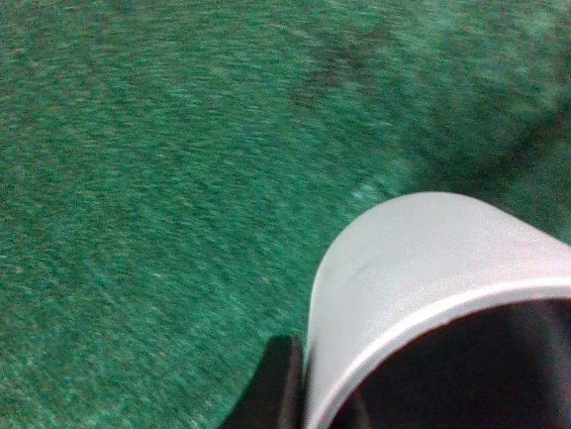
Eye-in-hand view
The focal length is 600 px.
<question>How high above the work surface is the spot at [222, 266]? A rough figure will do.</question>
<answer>~0 centimeters</answer>
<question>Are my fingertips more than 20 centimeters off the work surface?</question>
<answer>No</answer>
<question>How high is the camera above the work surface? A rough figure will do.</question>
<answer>~25 centimeters</answer>
